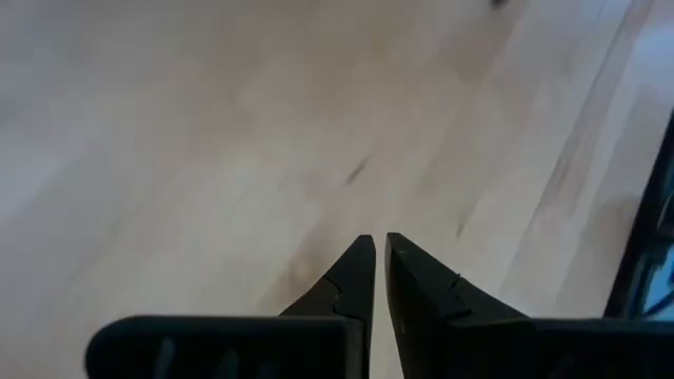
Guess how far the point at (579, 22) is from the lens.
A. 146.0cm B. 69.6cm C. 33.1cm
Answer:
C.
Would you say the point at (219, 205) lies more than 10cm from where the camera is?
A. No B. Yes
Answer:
B.
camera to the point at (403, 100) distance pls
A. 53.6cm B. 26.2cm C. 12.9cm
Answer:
B.
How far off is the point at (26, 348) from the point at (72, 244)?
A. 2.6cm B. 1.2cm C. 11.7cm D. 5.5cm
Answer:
D.
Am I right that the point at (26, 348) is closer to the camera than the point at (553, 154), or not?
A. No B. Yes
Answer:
B.
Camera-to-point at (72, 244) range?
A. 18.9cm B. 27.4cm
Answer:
A.
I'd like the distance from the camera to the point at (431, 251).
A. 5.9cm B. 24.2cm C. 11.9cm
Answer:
B.
